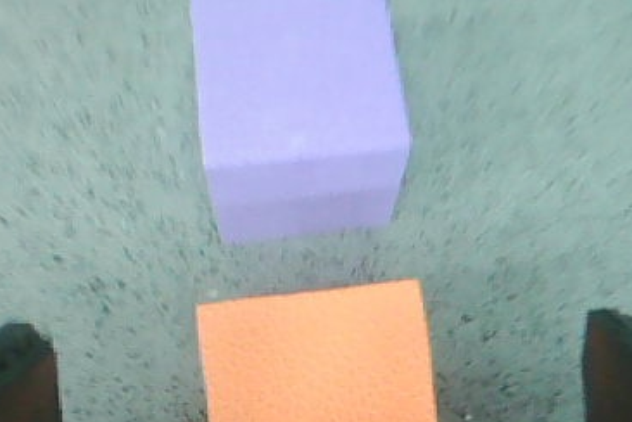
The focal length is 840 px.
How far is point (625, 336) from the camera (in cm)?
10.0
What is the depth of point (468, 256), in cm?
29.5
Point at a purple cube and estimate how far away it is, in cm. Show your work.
Position in the image: (306, 140)
Opposite edges: (198, 118), (403, 98)
Apparent size = √((403 − 198)² + (118 − 98)²) = 206 px
Real size ≈ 6.1 cm
Depth = focal length × real size / apparent size = 840 × 6.1 / 206 = 24.9 cm
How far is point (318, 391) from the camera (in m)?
0.21
